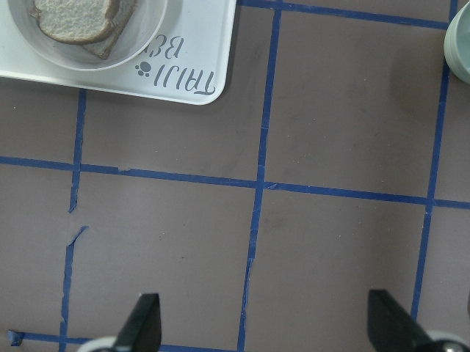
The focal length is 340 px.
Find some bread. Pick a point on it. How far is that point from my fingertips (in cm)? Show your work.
Where the fingertips would meet: pixel (261, 298), depth: about 16.0 cm
Bread: pixel (69, 21), depth: about 40.9 cm
Forward = object depth - fingertip depth = 40.9 - 16.0 = 24.9 cm
Right of the fingertips: about -21.3 cm
Down from the fingertips: about -24.4 cm
Distance = sqrt(forward^2 + right^2 + down^2) = sqrt(24.9^2 + (-21.3)^2 + (-24.4)^2) = 40.9 cm
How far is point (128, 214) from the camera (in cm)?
45.6
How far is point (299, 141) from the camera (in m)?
0.461
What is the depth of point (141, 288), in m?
0.463
